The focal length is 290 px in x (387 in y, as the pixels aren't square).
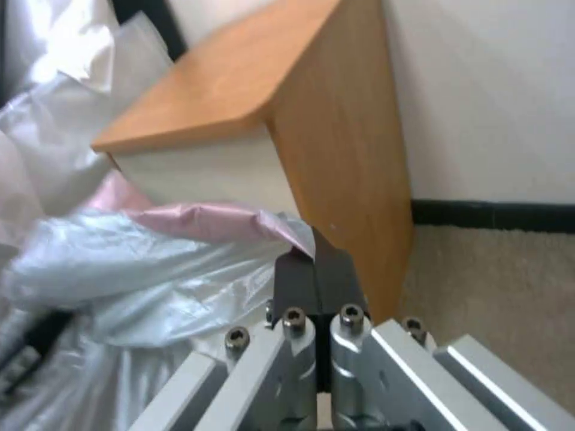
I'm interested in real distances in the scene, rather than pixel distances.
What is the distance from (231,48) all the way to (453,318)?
52.0 cm

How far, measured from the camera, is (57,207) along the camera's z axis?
50.1 centimetres

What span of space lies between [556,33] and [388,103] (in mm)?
227

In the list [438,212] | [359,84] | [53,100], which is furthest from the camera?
[438,212]

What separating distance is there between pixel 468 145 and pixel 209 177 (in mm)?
465

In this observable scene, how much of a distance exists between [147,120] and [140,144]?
1.57 inches

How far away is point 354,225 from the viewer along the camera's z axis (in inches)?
16.53

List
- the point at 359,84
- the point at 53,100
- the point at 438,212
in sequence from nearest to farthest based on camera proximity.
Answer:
the point at 359,84 → the point at 53,100 → the point at 438,212

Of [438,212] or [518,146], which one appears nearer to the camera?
[518,146]

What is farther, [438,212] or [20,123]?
[438,212]

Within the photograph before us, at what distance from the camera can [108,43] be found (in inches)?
21.95

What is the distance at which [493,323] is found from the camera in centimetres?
50.0

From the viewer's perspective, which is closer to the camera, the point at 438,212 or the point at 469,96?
the point at 469,96

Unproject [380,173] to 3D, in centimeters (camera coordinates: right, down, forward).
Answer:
(15.8, -5.6, 49.6)

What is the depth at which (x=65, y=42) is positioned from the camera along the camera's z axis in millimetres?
561

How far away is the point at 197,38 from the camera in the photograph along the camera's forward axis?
69.0cm

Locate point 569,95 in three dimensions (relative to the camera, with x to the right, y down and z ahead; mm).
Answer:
(416, -134, 423)

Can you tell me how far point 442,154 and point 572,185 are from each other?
20.3 cm

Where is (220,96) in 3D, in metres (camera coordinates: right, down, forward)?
(-0.073, -0.098, 0.316)

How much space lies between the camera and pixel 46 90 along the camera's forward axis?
508mm

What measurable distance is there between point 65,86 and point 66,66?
30mm

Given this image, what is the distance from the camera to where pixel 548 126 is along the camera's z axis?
45.5 centimetres

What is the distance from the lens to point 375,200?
1.581 ft
